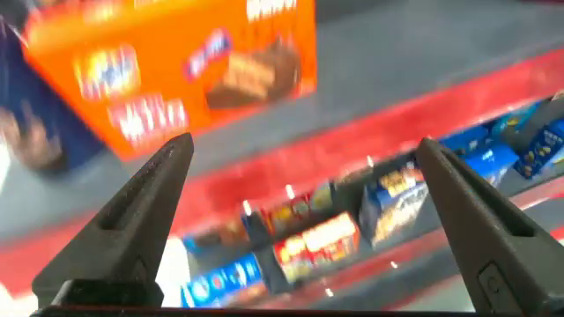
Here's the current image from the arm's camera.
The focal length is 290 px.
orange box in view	True.
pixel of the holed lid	No holed lid in this image.
